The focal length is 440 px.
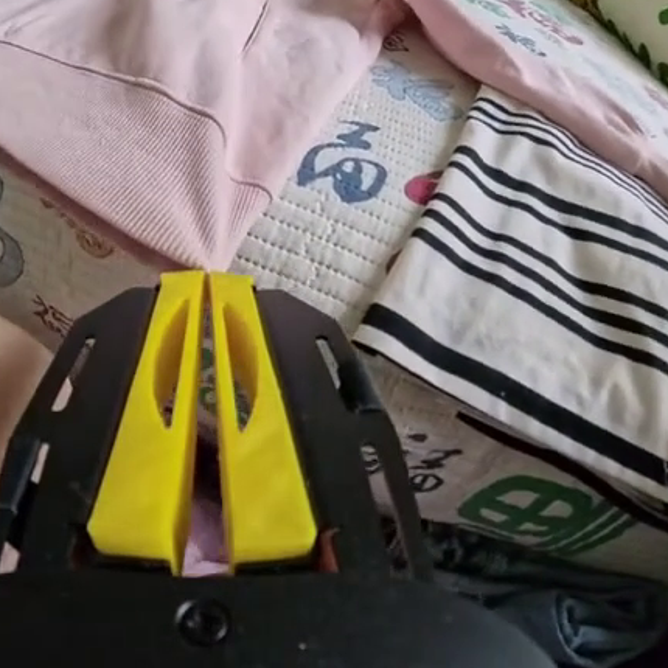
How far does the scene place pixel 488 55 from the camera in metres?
0.334

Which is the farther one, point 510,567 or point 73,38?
point 510,567

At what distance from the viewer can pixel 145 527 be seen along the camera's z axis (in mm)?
59

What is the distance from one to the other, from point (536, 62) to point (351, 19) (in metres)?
0.186

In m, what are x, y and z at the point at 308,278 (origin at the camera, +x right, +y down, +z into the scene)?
(-0.013, -0.030, 0.237)

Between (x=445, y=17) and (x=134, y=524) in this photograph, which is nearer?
(x=134, y=524)

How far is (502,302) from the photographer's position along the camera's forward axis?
0.248m

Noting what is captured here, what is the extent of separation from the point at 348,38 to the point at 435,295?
25.7cm

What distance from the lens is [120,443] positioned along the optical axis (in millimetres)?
69

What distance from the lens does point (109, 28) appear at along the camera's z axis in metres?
0.240

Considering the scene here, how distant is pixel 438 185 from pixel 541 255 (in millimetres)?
78

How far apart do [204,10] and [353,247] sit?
0.757 feet

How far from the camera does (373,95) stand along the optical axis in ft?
1.055

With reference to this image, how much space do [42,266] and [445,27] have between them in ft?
1.310

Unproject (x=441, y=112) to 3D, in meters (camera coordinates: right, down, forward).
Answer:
(0.097, -0.177, 0.336)

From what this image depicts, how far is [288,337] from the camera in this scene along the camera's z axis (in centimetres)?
9.8

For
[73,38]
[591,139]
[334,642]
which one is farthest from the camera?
[591,139]

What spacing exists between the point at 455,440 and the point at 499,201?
155mm

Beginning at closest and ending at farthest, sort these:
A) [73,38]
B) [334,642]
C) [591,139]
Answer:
1. [334,642]
2. [73,38]
3. [591,139]

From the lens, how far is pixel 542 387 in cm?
23.8

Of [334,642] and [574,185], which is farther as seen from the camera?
[574,185]

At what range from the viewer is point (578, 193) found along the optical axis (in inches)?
11.47

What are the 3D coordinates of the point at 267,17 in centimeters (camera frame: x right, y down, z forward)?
(-4.3, -27.4, 32.0)
